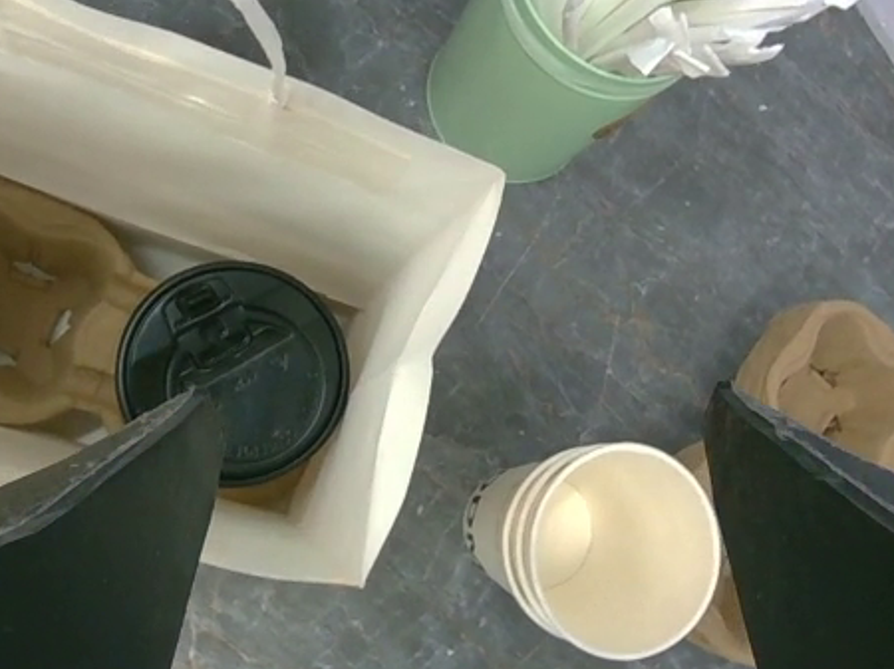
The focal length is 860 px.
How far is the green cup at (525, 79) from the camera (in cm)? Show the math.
Physical size ≈ 9.5 cm
Edge pixels: (457, 21), (594, 139)
Size in the image = sqrt((594 - 457)^2 + (139 - 21)^2) = 181 px
Depth = focal length * physical size / size in the image = 860 * 9.5 / 181 = 45.1 cm
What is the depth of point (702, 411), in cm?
54.6
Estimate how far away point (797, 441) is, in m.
0.115
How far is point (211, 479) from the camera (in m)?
0.144
